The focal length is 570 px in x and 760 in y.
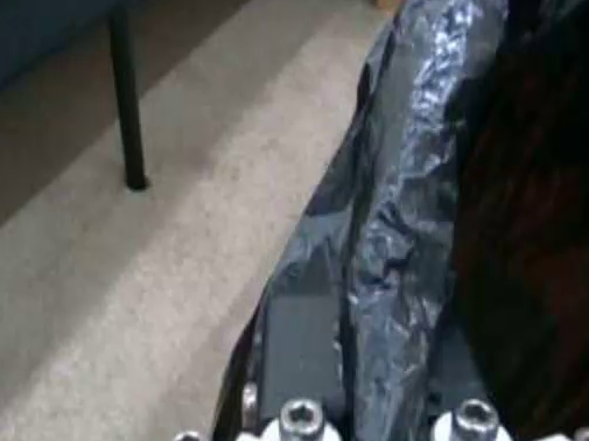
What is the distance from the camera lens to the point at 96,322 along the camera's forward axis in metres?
0.58

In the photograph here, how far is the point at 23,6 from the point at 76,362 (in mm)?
245

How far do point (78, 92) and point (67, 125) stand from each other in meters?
0.07

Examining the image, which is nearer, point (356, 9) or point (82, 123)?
point (82, 123)

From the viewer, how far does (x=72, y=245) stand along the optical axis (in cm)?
65.4

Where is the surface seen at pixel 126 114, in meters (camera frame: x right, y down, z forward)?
(-0.201, -0.093, 0.695)

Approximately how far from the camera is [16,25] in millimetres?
475

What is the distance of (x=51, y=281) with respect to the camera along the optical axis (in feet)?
2.02

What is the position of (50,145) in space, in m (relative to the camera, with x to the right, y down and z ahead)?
(-0.325, -0.074, 0.771)

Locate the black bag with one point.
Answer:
[393,252]

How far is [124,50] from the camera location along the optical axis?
66.2 cm

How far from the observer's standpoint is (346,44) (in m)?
1.04

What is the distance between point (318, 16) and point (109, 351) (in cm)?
69.7

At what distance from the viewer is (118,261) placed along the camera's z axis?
643mm

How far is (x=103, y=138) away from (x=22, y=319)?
0.27 meters

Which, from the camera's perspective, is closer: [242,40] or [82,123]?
[82,123]

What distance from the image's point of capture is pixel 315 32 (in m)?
1.06
